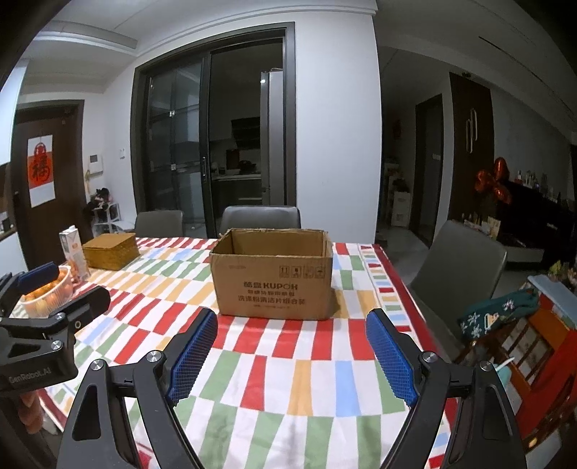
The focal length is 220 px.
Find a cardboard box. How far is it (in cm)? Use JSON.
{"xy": [273, 274], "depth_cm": 40.0}
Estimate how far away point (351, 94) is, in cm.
121.0
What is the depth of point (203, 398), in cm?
26.5
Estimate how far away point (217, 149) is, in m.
3.58
